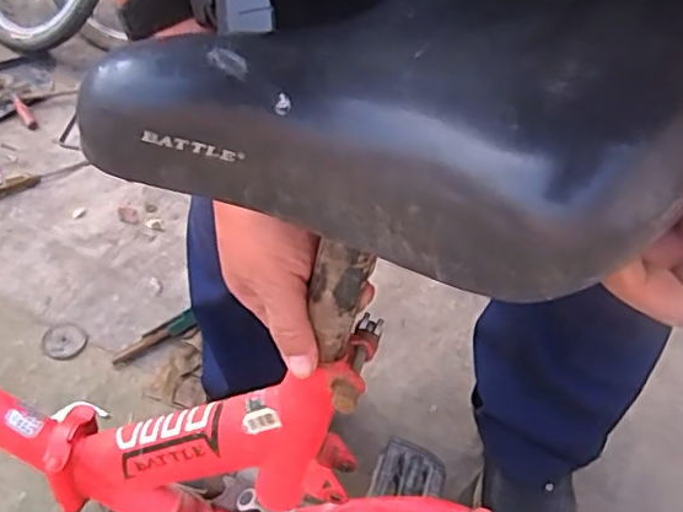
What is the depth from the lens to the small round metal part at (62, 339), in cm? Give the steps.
Edges: (41, 341), (88, 341)
Physical size across the line of sight ≈ 6.3 cm
Apparent size = 88 - 41 = 47 px
Focal length ≈ 690 px
Distance from the camera = focal length · physical size / apparent size = 690 · 6.3 / 47 = 92.5 cm
